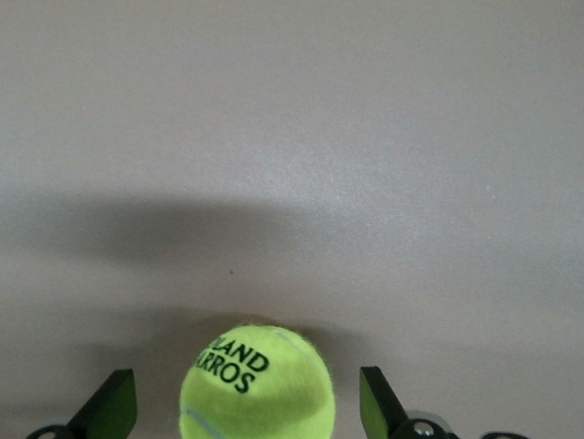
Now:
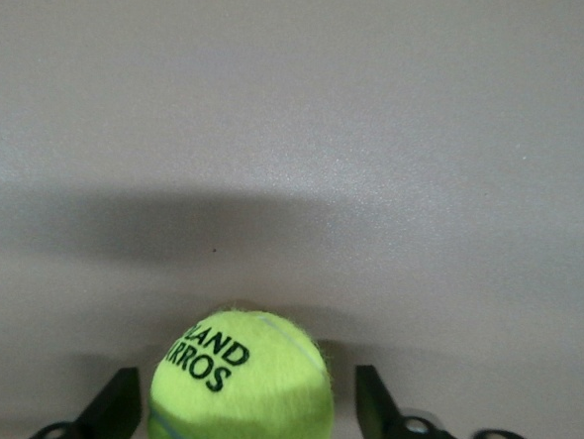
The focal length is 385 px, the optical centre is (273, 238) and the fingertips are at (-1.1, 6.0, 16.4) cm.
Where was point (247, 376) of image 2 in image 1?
[267, 380]
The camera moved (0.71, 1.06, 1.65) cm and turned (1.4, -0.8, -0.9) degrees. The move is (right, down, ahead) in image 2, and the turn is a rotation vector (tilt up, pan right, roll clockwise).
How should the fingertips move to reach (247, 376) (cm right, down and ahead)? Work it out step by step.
In image 1: (267, 380)
Lens distortion: small
Without the rotation = (267, 380) rotated by (-1.4, 0.8, 0.9) degrees = (270, 391)
Shift in x = 270 − 247 = 23 px
Pixels from centre = 270 − 273 = -3 px
Depth = (focal length × move right − pixels from centre × move ahead) ÷ shift = (385 × 0.71 − (-3) × 1.65) ÷ 23 = (273.35 − (-4.95)) ÷ 23 = 278.3 ÷ 23 = 12.1 cm
Right of the camera = (x − centre x) × depth ÷ focal length = (247 − 273) × 12.1 ÷ 385 = -0.8 cm
Down from the camera = (y − centre y) × depth ÷ focal length = (376 − 238) × 12.1 ÷ 385 = 4.3 cm
Offset = (right, down, depth) − fingertips = (-0.8, 4.3, 12.1) − (-1.1, 6.0, 16.4) = (0.3, -1.7, -4.3) cm
Between the fingers? no
